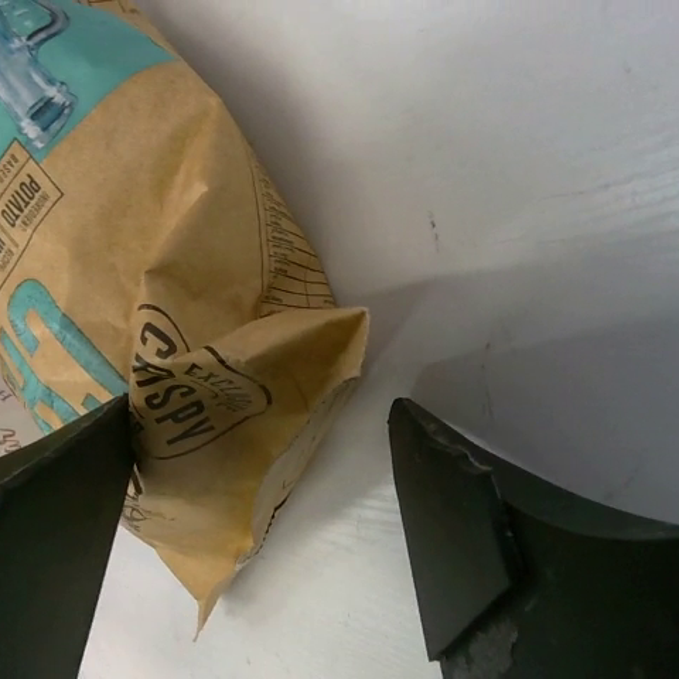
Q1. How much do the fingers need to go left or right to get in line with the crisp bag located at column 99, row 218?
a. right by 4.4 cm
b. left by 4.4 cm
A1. b

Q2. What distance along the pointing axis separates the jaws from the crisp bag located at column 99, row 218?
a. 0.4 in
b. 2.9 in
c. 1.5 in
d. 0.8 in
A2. c

